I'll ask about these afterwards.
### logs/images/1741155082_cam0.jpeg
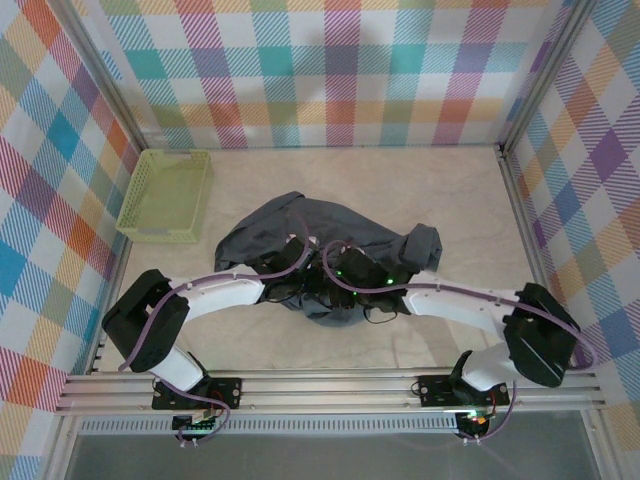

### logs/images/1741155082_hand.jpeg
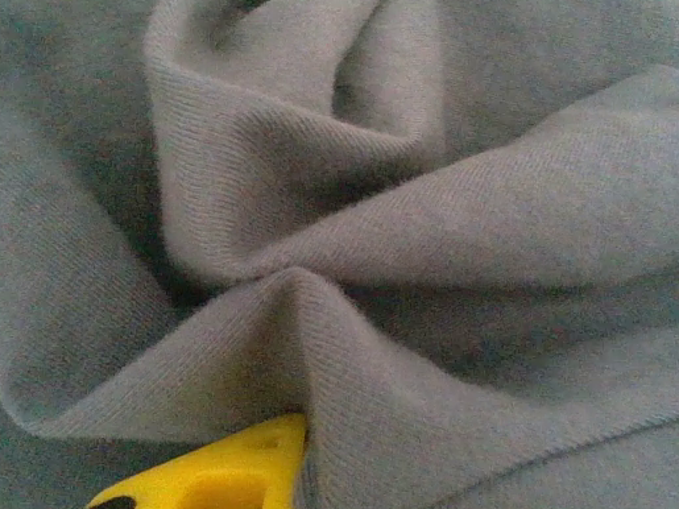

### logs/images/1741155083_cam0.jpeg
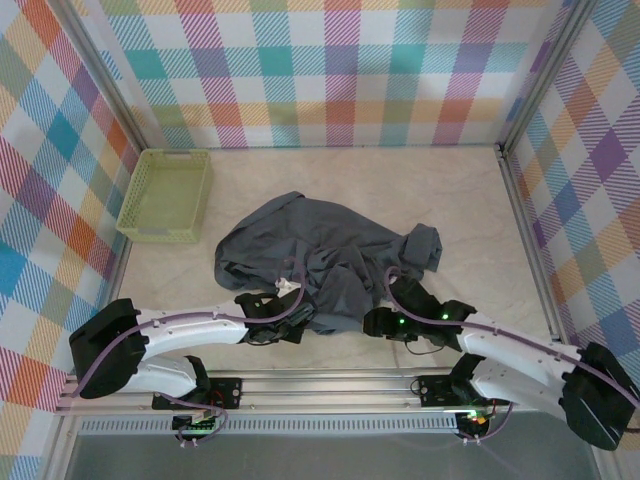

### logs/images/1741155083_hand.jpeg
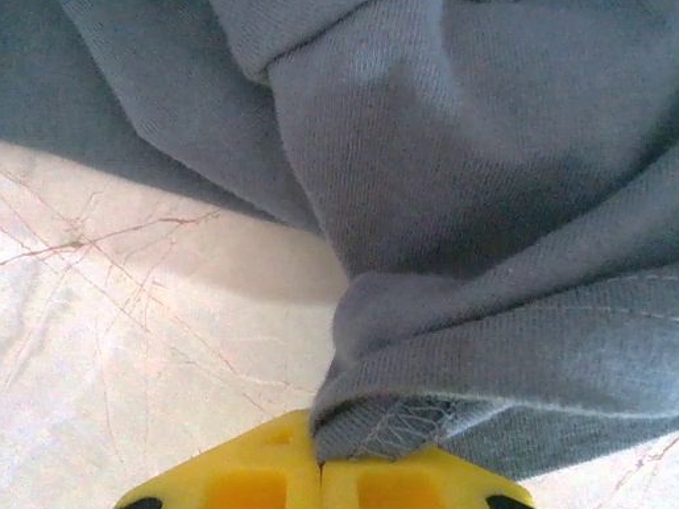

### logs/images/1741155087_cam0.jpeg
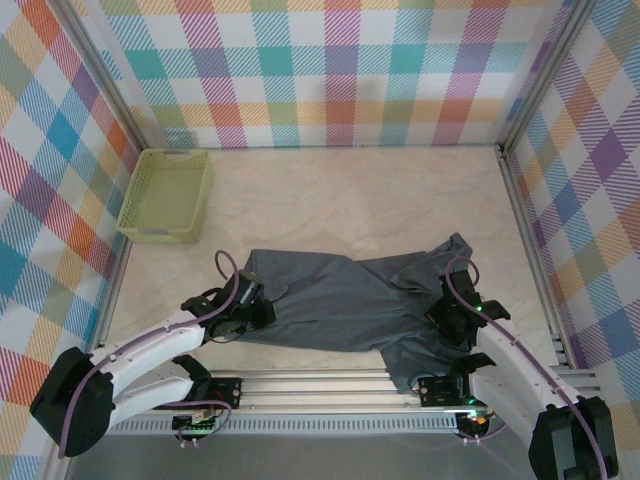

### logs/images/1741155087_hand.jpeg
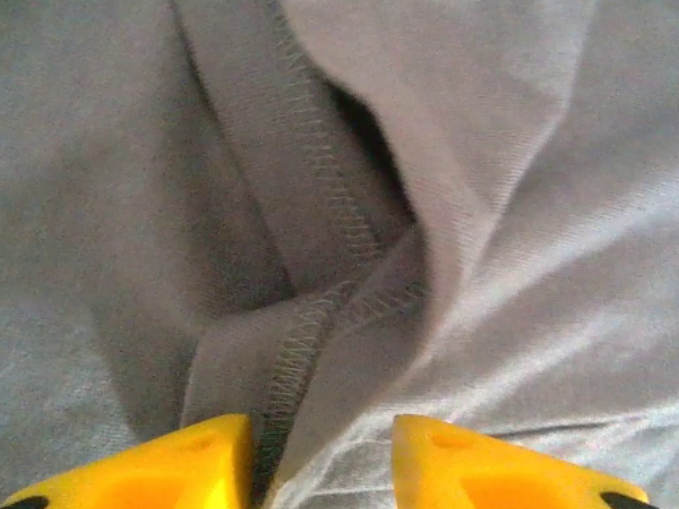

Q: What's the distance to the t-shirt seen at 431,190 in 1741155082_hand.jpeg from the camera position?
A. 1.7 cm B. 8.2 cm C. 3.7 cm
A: B
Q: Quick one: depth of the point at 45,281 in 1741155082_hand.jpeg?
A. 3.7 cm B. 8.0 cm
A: B
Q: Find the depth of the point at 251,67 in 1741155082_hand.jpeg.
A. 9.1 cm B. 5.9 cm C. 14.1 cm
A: A
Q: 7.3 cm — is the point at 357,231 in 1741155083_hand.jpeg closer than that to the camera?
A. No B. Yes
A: A
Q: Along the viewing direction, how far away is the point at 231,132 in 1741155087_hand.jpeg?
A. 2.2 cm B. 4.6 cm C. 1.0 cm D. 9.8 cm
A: D
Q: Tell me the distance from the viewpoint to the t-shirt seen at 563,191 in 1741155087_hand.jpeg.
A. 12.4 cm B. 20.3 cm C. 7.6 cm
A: A
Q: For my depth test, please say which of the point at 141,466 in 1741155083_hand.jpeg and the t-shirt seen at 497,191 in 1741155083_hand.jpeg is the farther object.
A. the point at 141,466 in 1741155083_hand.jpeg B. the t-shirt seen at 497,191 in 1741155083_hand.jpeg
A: A
